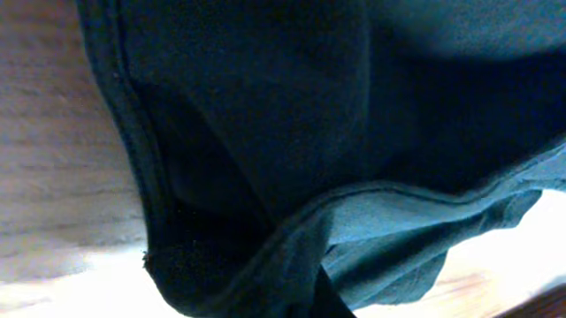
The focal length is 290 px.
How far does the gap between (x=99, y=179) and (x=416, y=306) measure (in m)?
0.202

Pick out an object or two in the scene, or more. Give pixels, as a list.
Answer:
- black fabric (264, 132)

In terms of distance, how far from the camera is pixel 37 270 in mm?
68

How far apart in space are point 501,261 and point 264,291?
0.227 m

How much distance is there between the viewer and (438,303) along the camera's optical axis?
0.206 meters

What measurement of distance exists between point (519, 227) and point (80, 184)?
0.776 feet

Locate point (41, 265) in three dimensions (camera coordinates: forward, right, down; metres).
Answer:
(0.068, -0.058, 0.025)

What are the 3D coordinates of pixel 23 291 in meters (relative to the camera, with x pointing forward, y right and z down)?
(0.070, -0.064, 0.033)

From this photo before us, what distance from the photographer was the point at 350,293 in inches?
4.97

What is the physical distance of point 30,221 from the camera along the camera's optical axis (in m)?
0.061

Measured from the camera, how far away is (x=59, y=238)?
6.6 centimetres

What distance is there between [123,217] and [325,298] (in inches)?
2.04

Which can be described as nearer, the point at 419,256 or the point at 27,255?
the point at 27,255

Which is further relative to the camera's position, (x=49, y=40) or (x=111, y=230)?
(x=111, y=230)

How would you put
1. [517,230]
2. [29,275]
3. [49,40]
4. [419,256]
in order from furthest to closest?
[517,230] → [419,256] → [29,275] → [49,40]

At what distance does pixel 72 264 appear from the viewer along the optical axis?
2.81 inches

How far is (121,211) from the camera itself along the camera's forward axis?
0.226ft

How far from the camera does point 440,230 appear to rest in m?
0.131
